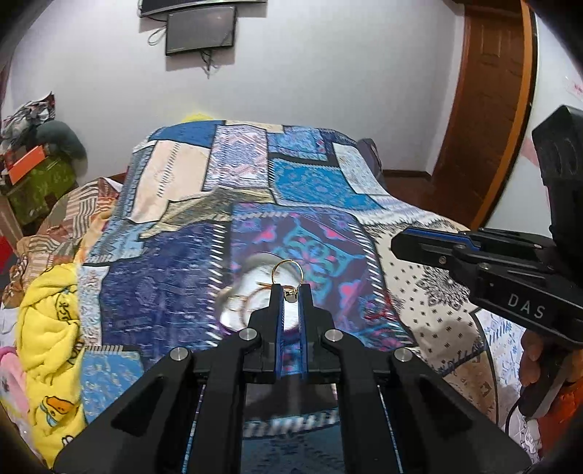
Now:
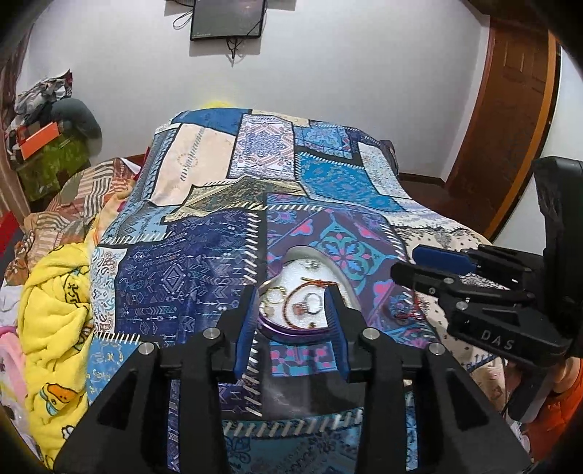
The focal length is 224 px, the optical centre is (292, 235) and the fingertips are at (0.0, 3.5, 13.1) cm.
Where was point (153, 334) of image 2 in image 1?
[133, 344]
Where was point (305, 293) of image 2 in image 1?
[261, 299]
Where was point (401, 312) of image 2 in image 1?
[371, 312]
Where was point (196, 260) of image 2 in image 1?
[166, 273]
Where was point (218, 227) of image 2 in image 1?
[186, 240]
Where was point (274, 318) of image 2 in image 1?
[233, 324]
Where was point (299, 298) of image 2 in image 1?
[257, 304]
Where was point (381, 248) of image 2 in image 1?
[348, 249]
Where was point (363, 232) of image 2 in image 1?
[329, 234]
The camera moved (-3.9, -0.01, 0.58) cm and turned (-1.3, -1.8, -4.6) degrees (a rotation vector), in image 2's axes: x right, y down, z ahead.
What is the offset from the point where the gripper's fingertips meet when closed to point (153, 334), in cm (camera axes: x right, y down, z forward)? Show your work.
Match in image 1: (133, 344)
Lens distortion: too large to triangulate
Depth: about 19.5 cm
Right of the camera: about -15.4 cm
Down from the camera: about 11.1 cm
From the fingertips = (right, down, depth) - fingertips = (-15.4, 11.1, 19.5) - (0.0, 3.5, 13.1) = (-15.4, 7.6, 6.4) cm
Between the fingers? no
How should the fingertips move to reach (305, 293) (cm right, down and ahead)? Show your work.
Match in image 1: (261, 299)
Lens distortion: small
Without the rotation = (261, 299) rotated by (1.3, 1.8, 4.6) degrees = (264, 291)
Shift in x = 264 - 305 = -41 px
Pixels from centre = 264 - 292 = -28 px
Depth = (focal length * move right - pixels from centre * move ahead) / shift = (224 * (-3.9) - (-28) * 0.58) / (-41) = (-873.6 - (-16.24)) / (-41) = -857.36 / (-41) = 20.9 cm
Right of the camera: about 1.2 cm
Down from the camera: about 5.6 cm
From the fingertips = (right, down, depth) - fingertips = (1.2, 5.6, 20.9) - (0.0, 3.5, 13.1) = (1.2, 2.1, 7.8) cm
Between the fingers? no
